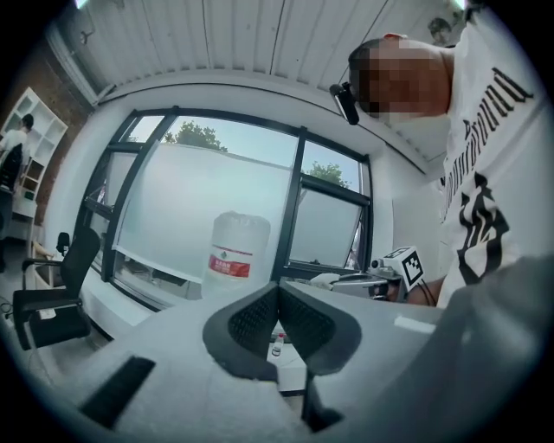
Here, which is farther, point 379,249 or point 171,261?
point 379,249

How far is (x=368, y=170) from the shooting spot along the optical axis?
4.531 feet

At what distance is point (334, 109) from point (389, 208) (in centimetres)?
117.8

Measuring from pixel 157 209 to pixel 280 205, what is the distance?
1.184m

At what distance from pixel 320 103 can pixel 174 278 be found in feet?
7.463

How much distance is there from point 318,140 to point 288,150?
435 mm

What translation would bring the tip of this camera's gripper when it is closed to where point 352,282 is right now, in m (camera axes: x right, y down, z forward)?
(0.133, 0.066, 0.100)

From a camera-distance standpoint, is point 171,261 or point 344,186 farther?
point 344,186

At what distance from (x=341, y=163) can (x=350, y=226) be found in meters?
0.791

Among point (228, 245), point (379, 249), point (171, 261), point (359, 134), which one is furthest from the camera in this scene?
point (359, 134)

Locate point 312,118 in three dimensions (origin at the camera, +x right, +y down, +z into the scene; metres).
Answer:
(0.398, -1.124, 1.228)

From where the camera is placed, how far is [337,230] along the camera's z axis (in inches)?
51.77

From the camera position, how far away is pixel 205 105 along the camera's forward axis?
1176mm

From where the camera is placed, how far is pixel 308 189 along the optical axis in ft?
4.090

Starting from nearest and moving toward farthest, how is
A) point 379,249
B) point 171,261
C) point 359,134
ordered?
point 171,261, point 379,249, point 359,134

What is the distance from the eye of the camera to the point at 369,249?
115.9cm

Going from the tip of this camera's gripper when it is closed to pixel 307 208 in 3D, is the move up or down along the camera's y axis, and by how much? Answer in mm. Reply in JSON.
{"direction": "up", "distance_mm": 159}

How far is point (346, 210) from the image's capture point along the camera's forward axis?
1.348m

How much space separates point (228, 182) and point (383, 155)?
68.44 inches

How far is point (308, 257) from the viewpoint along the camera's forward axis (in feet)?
4.057

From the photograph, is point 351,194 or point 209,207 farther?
point 351,194

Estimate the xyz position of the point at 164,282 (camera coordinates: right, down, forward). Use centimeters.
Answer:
(-108.5, 61.2, 93.9)

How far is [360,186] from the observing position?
4.780ft

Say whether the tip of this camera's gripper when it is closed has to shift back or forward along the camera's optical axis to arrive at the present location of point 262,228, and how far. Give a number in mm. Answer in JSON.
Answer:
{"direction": "forward", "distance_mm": 459}

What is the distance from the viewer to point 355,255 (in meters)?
1.292

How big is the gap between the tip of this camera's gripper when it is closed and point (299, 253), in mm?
1158

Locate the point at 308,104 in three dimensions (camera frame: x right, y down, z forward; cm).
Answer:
(32.6, -120.4, 108.7)
